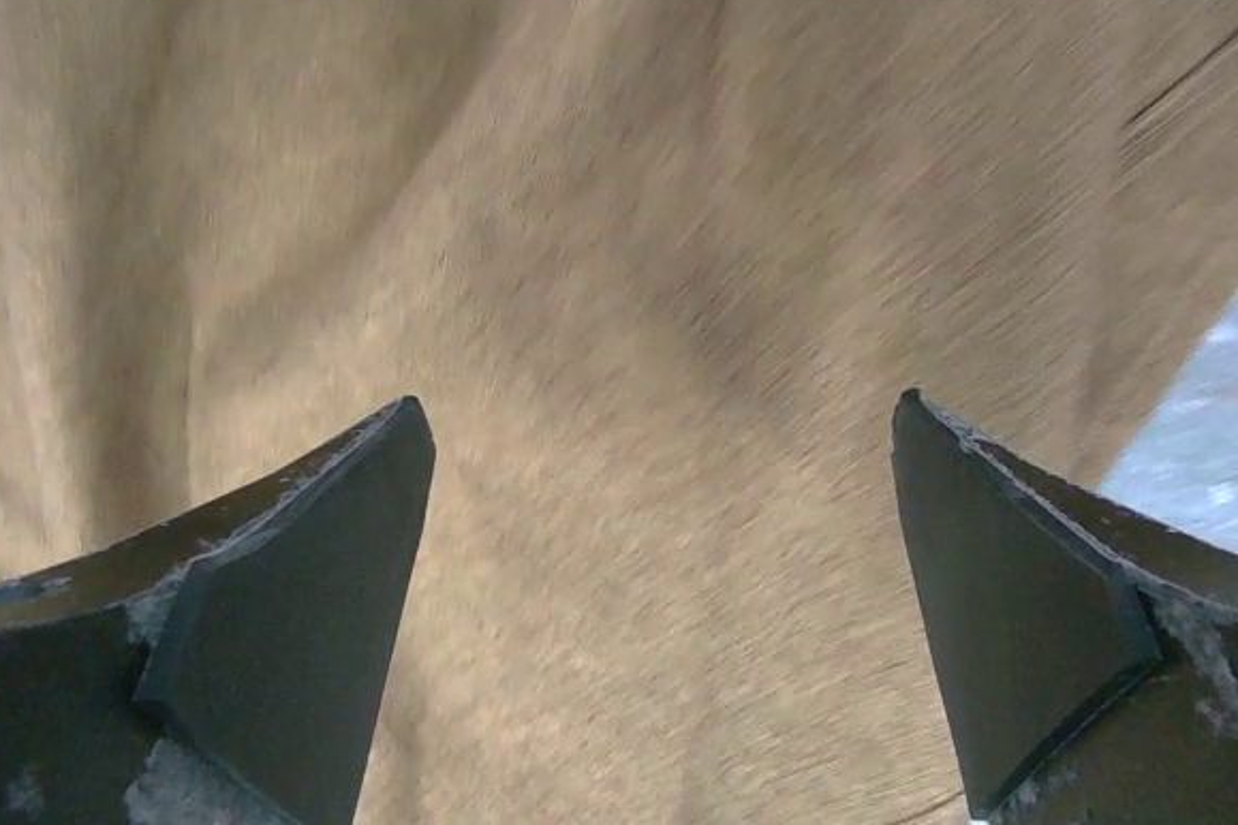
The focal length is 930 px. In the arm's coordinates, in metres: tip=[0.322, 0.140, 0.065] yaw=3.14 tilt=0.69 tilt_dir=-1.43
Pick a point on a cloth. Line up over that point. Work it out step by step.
Cloth: at (631, 125)
Spot straight below the gripper: (692, 335)
Error right in the image ≈ -0.013 m
Error up in the image ≈ 0.046 m
Image right, in the arm's axes = (cos(yaw), sin(yaw)) = (cos(3.14), sin(3.14)) = (-1.000, 0.002)
Image up, in the arm's axes = (-sin(yaw), cos(yaw)) = (-0.002, -1.000)
Move = error right × image right + error up × image up = -0.013 × (-1.000, 0.002) + 0.046 × (-0.002, -1.000) = (0.013, -0.046) m
Target = tip + move = (0.322, 0.140) + (0.013, -0.046) = (0.335, 0.094) m
Distance to move = √(0.013² + (-0.046)²) = 0.048 m
Lined up to begin with (within 0.02 m)? 0.048 ≥ 0.02, so no
